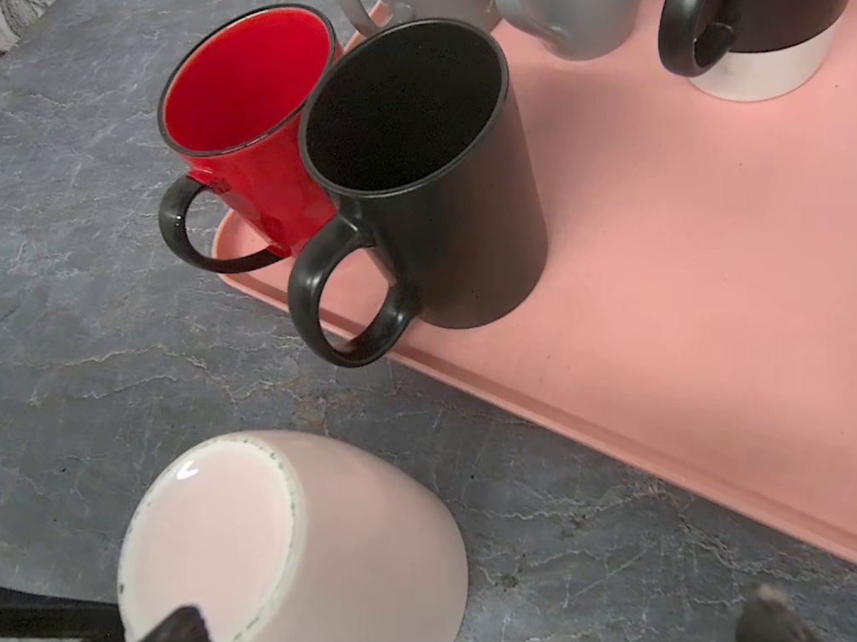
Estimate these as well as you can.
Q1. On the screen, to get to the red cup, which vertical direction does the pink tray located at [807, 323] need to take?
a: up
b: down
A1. a

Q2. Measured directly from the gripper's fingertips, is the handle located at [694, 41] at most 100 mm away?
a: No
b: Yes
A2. a

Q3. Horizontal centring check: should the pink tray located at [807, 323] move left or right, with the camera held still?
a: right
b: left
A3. b

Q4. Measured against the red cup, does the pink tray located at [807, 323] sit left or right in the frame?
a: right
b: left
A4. a

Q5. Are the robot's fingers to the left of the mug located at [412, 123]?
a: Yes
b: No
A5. b

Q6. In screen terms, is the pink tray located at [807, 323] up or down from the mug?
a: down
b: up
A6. a

